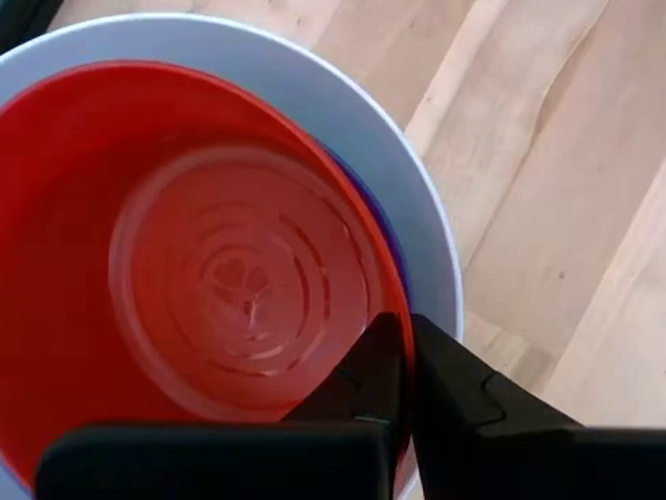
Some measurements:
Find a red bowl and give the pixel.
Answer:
(186, 250)
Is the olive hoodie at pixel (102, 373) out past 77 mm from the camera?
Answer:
no olive hoodie in this image
